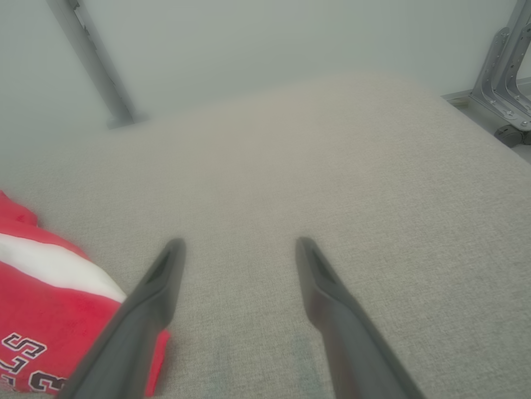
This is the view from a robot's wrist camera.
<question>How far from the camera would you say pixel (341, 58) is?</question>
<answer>I'd estimate 704 mm.</answer>
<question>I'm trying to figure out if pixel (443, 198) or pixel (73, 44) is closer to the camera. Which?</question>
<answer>Looks like pixel (443, 198).</answer>
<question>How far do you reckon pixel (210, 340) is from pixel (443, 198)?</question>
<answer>Estimated: 202 mm.</answer>
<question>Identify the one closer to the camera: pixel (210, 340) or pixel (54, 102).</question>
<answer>Pixel (210, 340) sits closer.</answer>
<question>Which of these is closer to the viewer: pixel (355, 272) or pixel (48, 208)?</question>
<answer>Pixel (355, 272), it seems.</answer>
